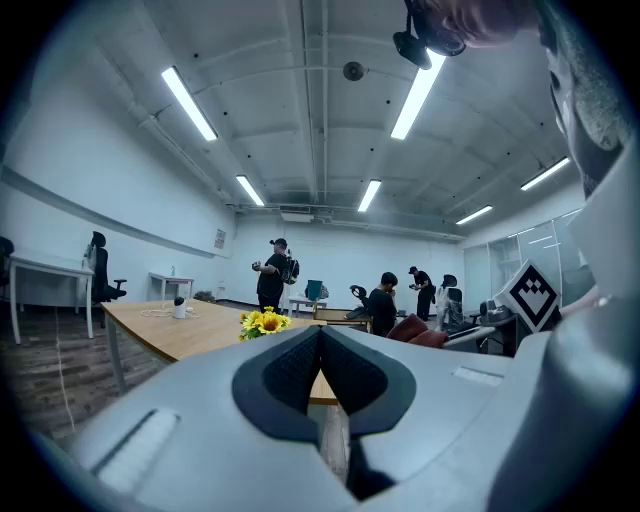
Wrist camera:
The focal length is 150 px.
<question>how far past the plant seen at <262, 323> is pixel <233, 129>, depth-wise
(in feet) Tell me briefly.</question>
<answer>Roughly 5 feet.</answer>
<question>Pixel <237, 244> and pixel <241, 227>: distance? (in feet) Tell me briefly.</question>
<answer>I get 2 feet.</answer>
